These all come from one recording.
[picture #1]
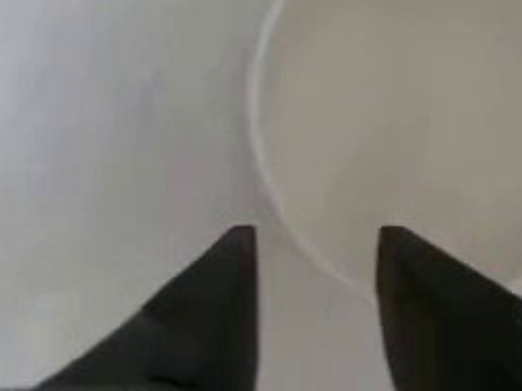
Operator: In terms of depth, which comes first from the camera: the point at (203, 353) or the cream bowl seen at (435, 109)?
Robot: point at (203, 353)
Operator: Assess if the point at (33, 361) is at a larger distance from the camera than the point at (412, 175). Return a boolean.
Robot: False
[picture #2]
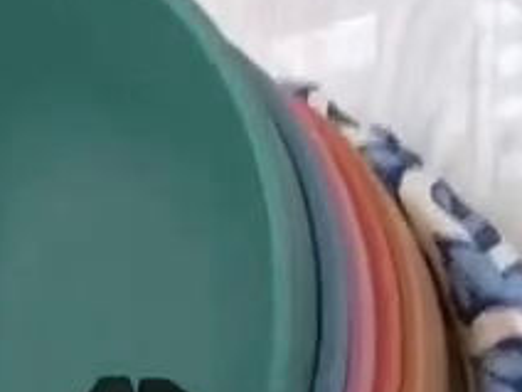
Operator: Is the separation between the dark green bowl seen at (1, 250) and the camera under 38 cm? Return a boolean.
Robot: True
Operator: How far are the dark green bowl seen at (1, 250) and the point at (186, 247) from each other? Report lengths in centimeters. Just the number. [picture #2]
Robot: 5.3
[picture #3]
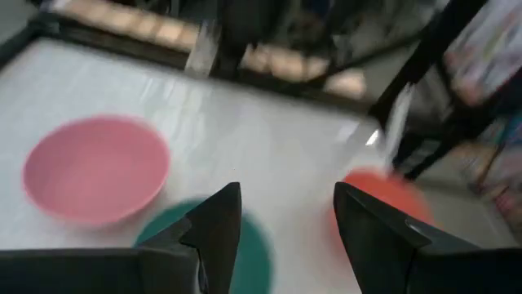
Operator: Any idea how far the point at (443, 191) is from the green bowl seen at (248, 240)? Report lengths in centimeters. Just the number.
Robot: 235.9
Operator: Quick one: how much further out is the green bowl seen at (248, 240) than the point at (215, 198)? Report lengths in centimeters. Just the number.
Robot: 23.8
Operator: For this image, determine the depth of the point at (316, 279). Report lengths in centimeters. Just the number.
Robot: 37.4
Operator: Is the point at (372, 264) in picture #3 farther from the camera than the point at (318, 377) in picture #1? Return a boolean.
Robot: False
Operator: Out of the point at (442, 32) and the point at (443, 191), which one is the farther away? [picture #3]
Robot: point at (443, 191)
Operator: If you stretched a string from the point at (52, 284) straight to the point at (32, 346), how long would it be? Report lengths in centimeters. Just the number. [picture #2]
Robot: 1.7
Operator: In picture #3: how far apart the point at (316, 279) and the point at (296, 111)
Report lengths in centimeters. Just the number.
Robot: 36.2
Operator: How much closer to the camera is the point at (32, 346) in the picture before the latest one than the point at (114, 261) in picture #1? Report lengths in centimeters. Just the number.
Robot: 9.0
